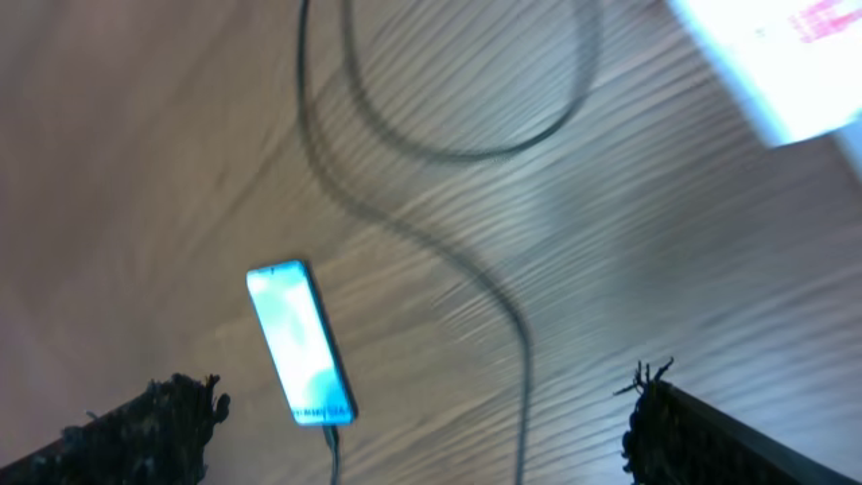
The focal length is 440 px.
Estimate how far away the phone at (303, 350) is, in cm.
42.4
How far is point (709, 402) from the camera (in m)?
0.292
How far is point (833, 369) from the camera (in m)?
0.262
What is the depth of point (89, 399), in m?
0.599
